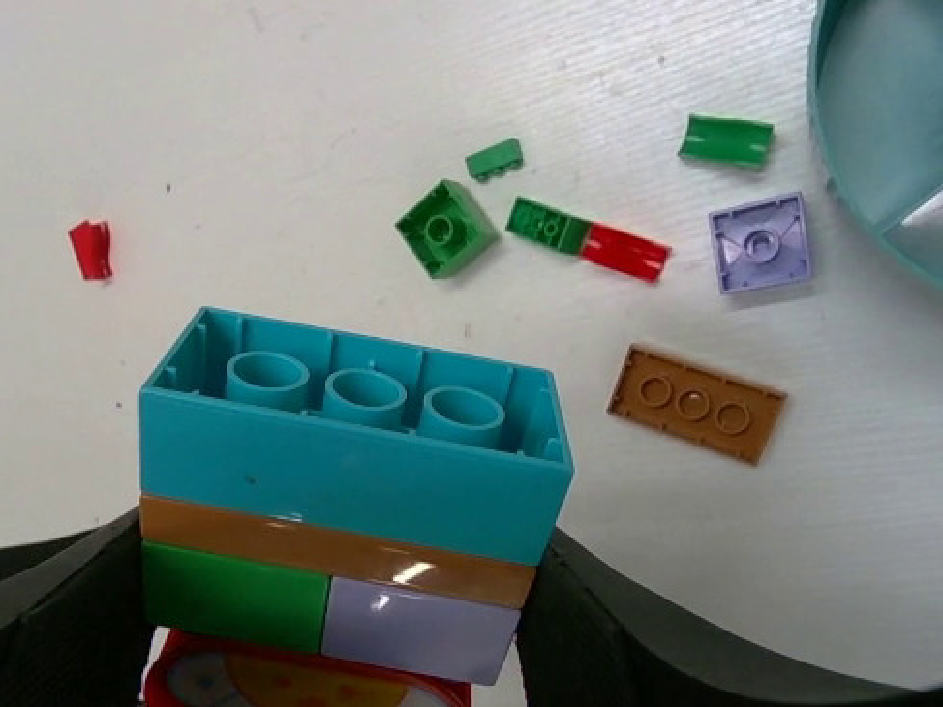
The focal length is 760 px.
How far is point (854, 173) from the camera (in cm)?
26.5
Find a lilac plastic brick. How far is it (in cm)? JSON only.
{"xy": [760, 237], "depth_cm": 29.1}
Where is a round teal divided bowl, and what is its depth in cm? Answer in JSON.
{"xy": [901, 31], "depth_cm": 25.0}
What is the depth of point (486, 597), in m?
0.124
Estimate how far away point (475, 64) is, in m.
0.340
